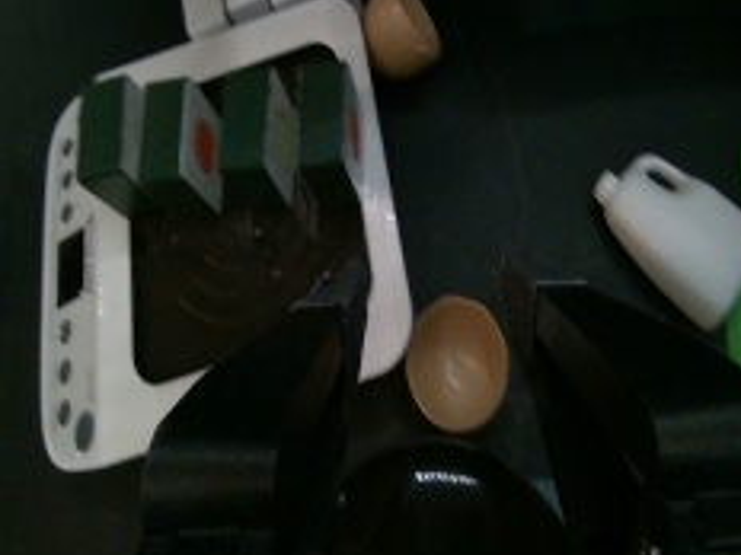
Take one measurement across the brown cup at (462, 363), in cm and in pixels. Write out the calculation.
Real span ~ 4.4 cm
Endpoints: (407, 363), (509, 363)
Span in pixels = 509 - 407 = 102 px
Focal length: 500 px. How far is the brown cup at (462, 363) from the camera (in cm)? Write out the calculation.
Distance = focal length * real span / span in pixels = 500 * 4.4 / 102 = 21.6 cm
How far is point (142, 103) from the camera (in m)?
0.23
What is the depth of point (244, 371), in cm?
8.8
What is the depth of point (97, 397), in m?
0.23
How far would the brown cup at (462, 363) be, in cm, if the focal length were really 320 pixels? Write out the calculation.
Distance = focal length * real span / span in pixels = 320 * 4.4 / 102 = 13.8 cm
